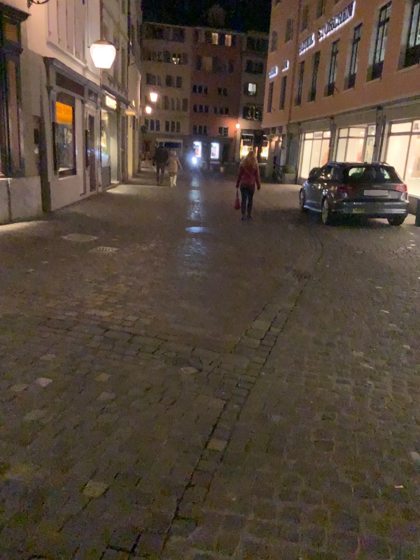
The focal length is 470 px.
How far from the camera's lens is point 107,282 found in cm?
489

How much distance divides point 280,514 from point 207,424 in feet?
2.32

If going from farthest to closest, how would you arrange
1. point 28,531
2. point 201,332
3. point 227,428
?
1. point 201,332
2. point 227,428
3. point 28,531

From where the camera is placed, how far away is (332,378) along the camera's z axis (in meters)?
3.05

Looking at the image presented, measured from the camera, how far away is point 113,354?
3225mm

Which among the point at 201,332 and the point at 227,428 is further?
the point at 201,332

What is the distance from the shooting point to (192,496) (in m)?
1.96

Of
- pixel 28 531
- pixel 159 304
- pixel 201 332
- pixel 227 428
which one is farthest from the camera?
pixel 159 304

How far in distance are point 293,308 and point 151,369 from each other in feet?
6.14

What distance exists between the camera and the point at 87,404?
2.57m

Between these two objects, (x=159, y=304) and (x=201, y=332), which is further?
(x=159, y=304)

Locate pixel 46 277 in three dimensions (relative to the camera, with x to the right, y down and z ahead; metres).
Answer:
(-1.72, 0.04, 4.92)

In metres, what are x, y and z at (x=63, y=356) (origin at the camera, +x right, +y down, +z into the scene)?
(-0.98, 0.55, 3.12)

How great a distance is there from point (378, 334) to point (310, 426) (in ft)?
5.48

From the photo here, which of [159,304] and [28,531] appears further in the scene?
[159,304]

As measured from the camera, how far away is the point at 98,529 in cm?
175

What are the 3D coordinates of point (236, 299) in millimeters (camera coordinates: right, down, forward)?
(270, 257, 4633)

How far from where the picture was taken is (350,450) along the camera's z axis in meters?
2.27

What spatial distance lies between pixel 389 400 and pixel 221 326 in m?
1.55

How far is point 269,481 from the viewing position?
2061 mm

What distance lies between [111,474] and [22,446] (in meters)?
0.47

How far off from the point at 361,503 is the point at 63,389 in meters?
1.69

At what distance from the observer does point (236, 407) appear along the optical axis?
2691mm
